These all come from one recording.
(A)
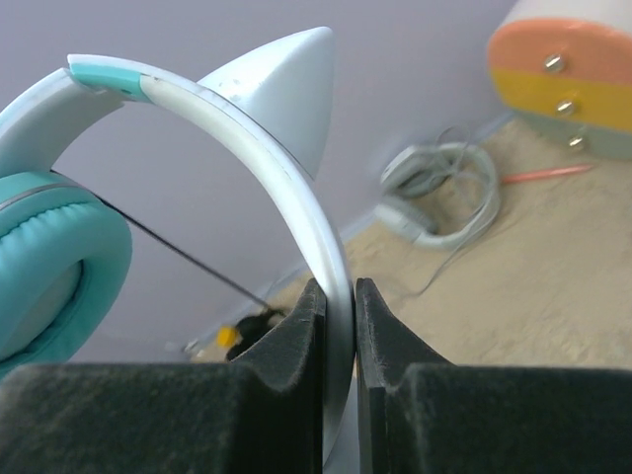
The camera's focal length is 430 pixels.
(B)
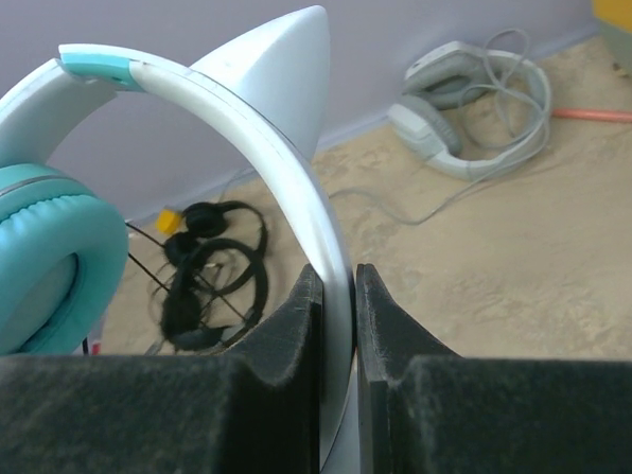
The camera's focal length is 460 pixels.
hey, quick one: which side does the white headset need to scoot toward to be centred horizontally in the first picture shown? left
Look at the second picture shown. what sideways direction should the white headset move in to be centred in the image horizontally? left
